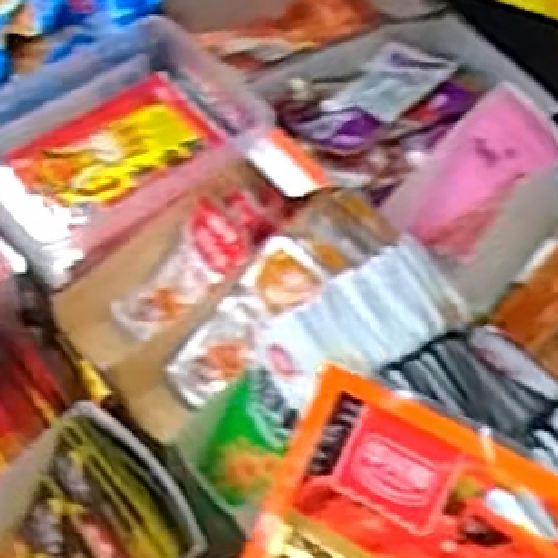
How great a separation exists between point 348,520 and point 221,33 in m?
0.626

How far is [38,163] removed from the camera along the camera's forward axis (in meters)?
0.789

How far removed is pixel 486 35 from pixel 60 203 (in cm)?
39.0

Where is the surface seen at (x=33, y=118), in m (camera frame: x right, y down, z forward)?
(-0.178, -0.116, 0.796)

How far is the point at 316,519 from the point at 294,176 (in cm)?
43.2

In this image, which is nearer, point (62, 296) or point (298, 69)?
point (62, 296)

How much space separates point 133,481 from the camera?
62.8 centimetres

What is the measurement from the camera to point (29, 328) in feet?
2.405

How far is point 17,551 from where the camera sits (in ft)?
2.270

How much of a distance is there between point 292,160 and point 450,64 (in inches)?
6.66

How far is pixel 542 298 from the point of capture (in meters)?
0.727

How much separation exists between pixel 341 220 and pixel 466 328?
12.5 centimetres

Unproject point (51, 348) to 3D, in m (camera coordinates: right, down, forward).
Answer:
(-0.148, 0.045, 0.715)

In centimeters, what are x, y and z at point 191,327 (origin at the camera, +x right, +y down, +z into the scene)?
(-5.9, 3.2, 73.8)

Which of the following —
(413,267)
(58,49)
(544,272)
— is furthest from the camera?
(58,49)

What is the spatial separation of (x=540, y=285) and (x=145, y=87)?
0.323m

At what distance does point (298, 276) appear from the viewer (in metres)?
0.730

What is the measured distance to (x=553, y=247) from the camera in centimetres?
72.1

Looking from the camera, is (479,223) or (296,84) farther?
(296,84)

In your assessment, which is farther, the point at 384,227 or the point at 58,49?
the point at 58,49

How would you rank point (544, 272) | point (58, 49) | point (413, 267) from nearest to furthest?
1. point (413, 267)
2. point (544, 272)
3. point (58, 49)

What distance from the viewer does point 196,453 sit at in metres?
0.698

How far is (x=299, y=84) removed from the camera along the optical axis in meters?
0.849
